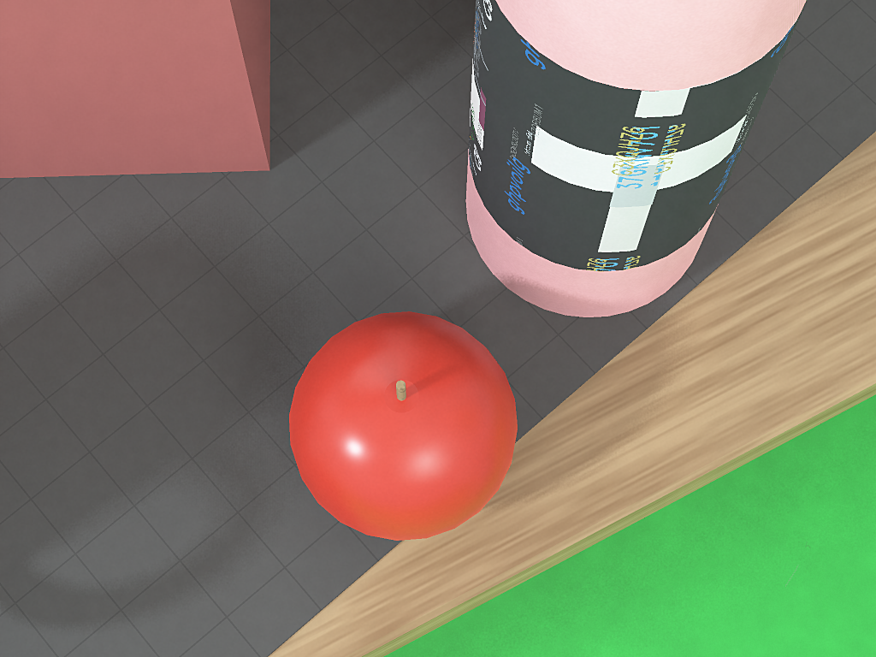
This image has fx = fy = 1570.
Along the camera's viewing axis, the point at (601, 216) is 40.9 centimeters out.
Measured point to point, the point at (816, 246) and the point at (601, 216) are 11.4 centimeters apart.
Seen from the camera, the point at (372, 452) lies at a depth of 41.3 centimeters.
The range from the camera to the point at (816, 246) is 49.4 centimeters.
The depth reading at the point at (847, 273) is 49.1 centimeters.
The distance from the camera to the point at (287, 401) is 47.5 centimeters.
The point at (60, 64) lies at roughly 43.0 centimeters from the camera.
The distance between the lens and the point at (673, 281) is 48.2 centimeters.
